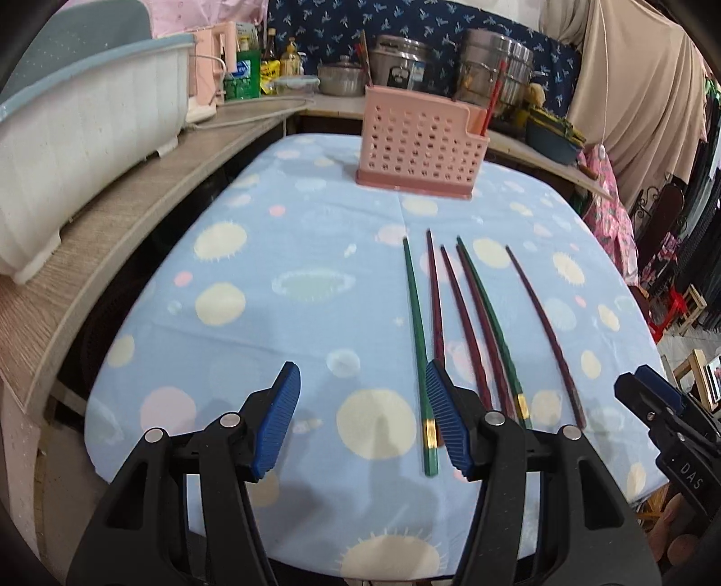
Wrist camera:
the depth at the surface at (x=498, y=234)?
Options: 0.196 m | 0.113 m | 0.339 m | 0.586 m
0.339 m
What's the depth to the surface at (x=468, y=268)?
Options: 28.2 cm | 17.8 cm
28.2 cm
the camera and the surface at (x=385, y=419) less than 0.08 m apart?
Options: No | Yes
No
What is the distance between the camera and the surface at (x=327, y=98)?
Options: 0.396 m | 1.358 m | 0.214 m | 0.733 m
0.733 m
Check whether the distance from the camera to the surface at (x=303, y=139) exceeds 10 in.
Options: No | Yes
Yes
